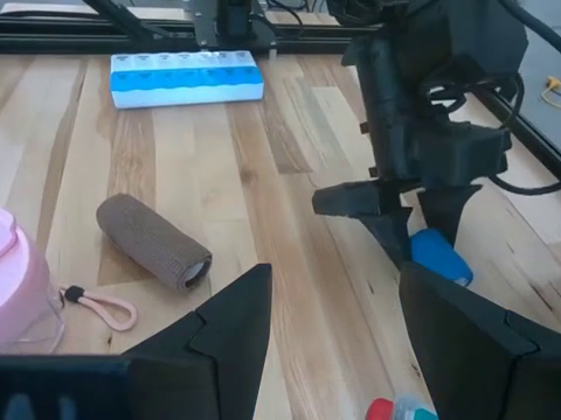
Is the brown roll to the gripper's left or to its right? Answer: left
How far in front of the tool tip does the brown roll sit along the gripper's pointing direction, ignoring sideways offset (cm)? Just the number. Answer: 18.6
